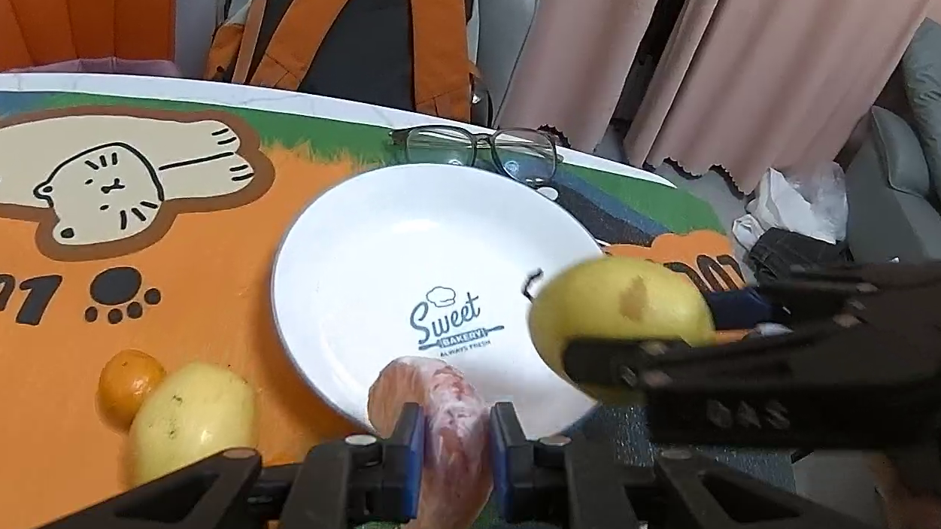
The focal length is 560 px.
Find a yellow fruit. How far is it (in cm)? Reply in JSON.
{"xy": [634, 299], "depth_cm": 20.2}
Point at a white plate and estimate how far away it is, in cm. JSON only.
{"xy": [399, 261], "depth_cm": 35.5}
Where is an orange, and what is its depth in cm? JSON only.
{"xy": [132, 373], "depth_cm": 24.6}
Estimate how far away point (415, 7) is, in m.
0.633
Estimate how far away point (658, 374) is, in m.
0.143
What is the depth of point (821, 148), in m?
1.646
